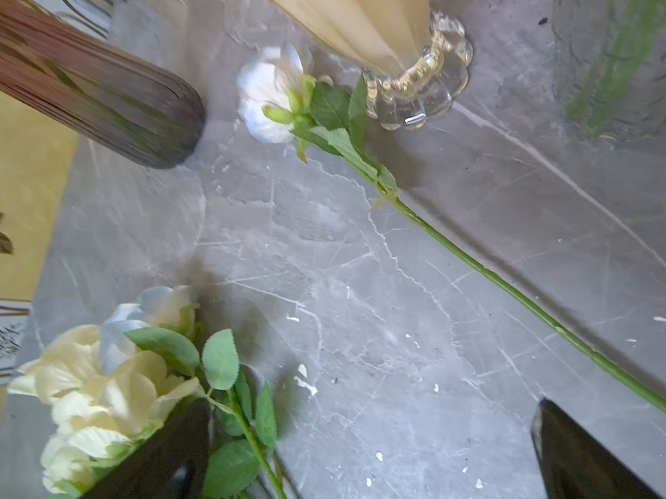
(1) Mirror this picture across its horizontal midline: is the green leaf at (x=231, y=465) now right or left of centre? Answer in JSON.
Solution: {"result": "left"}
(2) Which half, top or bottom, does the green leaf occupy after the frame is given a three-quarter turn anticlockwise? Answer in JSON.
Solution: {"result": "top"}
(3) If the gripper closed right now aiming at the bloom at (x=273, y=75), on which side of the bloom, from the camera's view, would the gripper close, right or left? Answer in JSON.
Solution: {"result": "right"}
